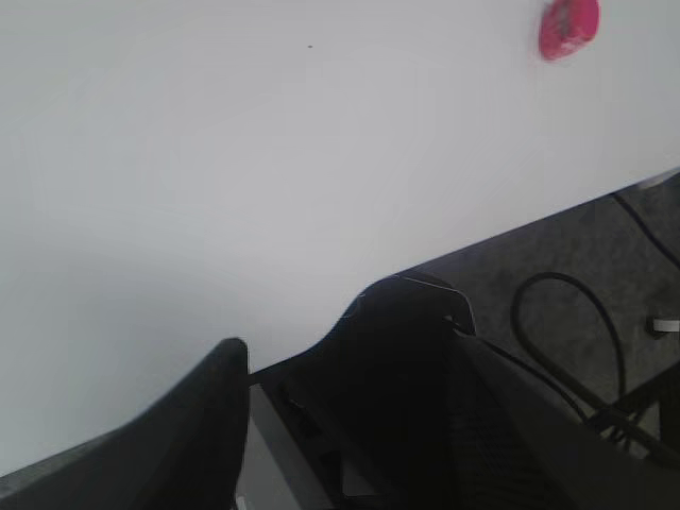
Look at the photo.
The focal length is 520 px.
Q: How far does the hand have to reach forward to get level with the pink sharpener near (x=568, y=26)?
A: 0.258 m.
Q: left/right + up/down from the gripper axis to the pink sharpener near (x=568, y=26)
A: 0.139 m right, 0.078 m up.
